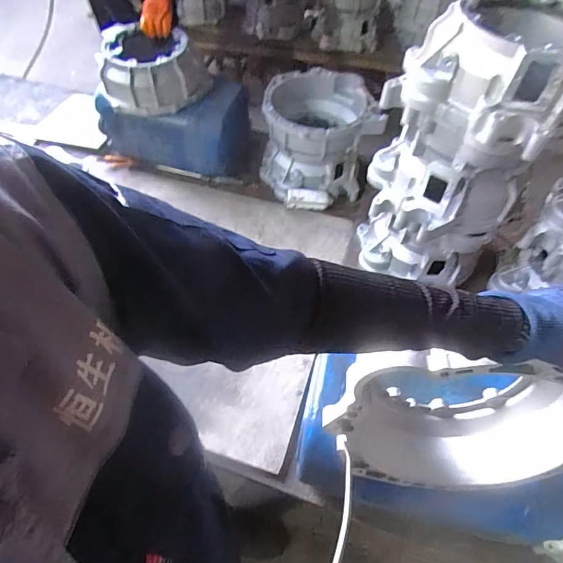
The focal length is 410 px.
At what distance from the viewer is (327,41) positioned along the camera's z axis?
6.789 ft

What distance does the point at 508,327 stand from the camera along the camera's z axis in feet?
1.208

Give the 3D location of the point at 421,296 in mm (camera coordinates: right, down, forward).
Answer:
(122, 15, 365)

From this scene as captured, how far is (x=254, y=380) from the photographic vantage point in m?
0.990

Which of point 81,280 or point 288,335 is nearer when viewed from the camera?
point 81,280

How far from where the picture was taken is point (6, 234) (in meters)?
0.165

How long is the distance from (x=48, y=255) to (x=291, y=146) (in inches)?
46.45

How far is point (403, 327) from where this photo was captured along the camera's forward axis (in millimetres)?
370

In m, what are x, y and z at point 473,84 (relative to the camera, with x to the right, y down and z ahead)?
(0.318, -0.323, 0.723)

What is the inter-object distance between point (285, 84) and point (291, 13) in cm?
96.6

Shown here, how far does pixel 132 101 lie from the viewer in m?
1.219

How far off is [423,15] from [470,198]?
137.8cm

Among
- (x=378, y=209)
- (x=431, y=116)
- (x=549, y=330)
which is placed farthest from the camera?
(x=378, y=209)

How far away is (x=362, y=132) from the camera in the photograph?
1.267 meters

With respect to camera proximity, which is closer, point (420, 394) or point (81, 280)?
point (81, 280)

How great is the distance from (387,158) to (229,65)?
5.572 ft

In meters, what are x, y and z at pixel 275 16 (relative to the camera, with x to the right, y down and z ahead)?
(-0.032, -1.286, 2.124)

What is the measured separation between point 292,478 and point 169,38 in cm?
129.7

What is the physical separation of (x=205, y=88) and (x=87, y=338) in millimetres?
1280

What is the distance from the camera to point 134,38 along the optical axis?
4.274 feet

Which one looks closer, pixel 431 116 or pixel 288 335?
pixel 288 335

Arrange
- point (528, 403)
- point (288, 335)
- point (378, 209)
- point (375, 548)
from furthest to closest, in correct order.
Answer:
point (375, 548) → point (378, 209) → point (528, 403) → point (288, 335)

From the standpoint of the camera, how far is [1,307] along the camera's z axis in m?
0.158
